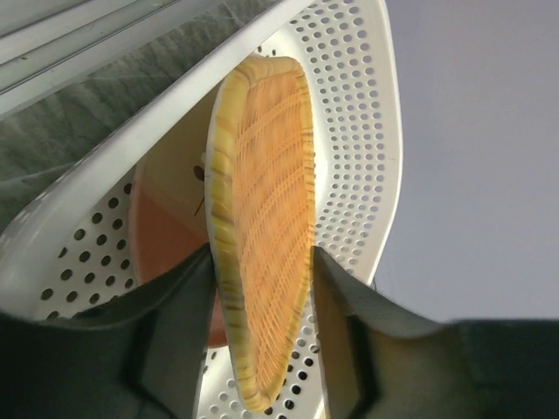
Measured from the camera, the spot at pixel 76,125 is 6.6 in away.
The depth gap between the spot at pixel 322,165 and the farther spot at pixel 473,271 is 5.1 in.
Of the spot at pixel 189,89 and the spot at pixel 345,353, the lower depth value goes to the spot at pixel 345,353.
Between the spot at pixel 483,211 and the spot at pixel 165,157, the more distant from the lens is the spot at pixel 483,211.
